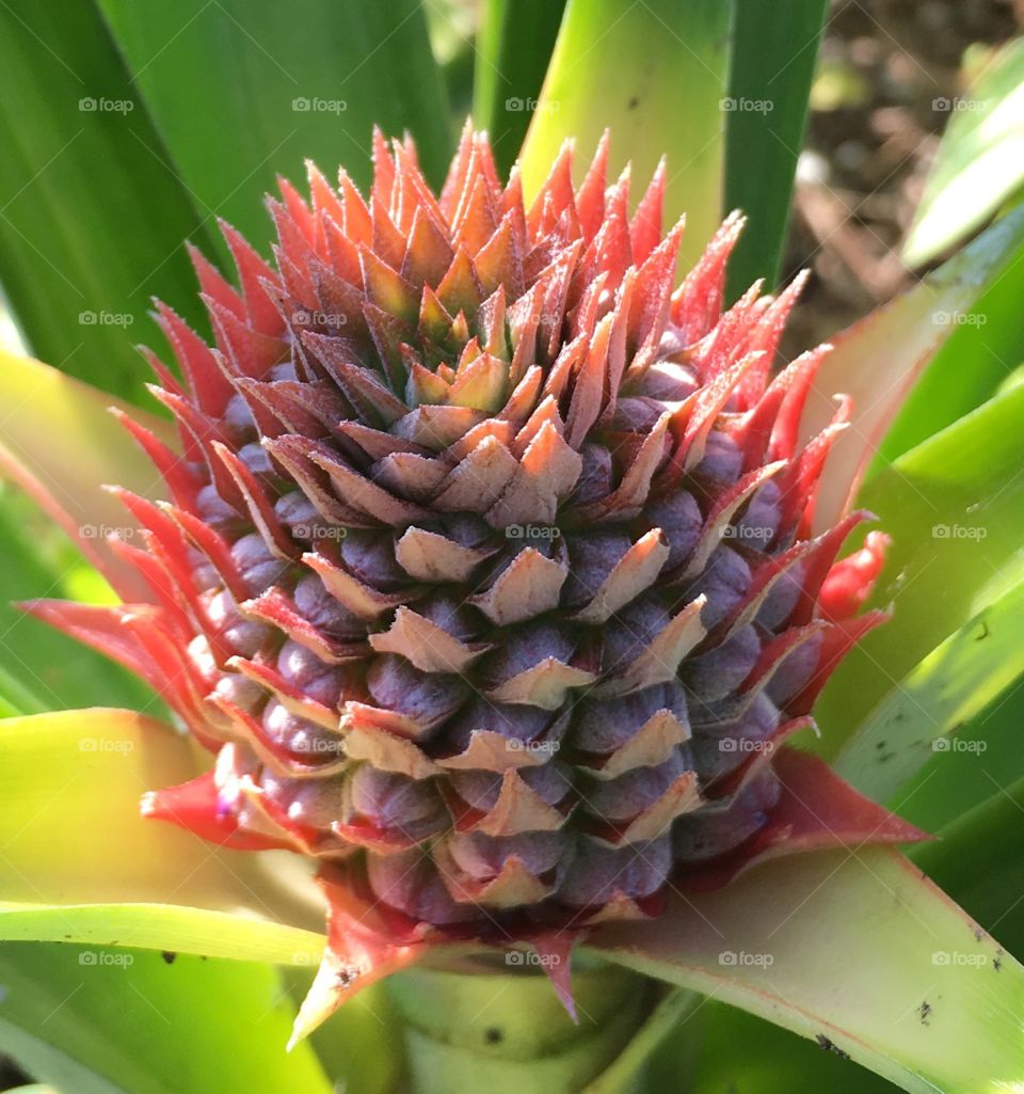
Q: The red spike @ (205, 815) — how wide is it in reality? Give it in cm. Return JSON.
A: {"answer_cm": 0.7}
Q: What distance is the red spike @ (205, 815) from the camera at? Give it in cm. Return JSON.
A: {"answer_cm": 18.3}
